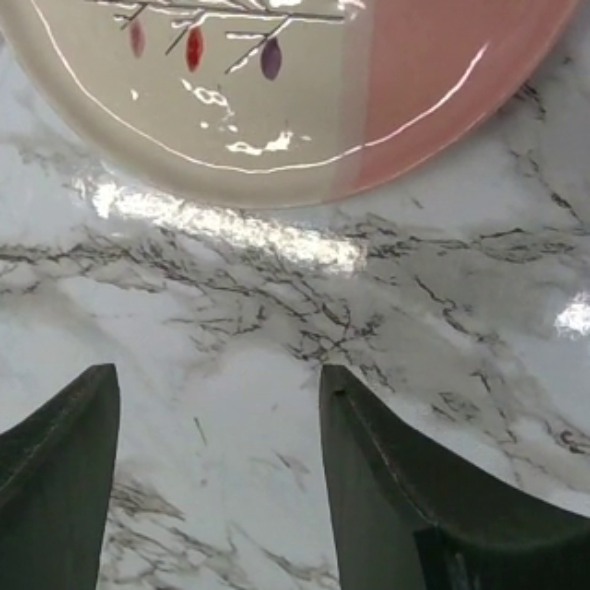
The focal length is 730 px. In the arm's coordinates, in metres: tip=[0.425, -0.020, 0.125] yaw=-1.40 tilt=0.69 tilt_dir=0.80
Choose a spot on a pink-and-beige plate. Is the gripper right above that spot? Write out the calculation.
Pink-and-beige plate: at (271, 23)
Going straight down, the gripper lands at: (369, 248)
Gap right in the picture ≈ -0.030 m
Gap up in the picture ≈ 0.071 m
Picture right, in the arm's axes = (cos(yaw), sin(yaw)) = (cos(-1.40), sin(-1.40)) = (0.170, -0.985)
Picture up, in the arm's axes = (-sin(yaw), cos(yaw)) = (0.985, 0.170)
Move = gap right * picture right + gap up * picture up = -0.030 * (0.170, -0.985) + 0.071 * (0.985, 0.170) = (0.065, 0.042) m
Target = tip + move = (0.425, -0.020) + (0.065, 0.042) = (0.490, 0.022) m
Length of the move = sqrt(0.065^2 + 0.042^2) = 0.077 m
Lined up (within 0.02 m)? 0.077 >= 0.02, so no
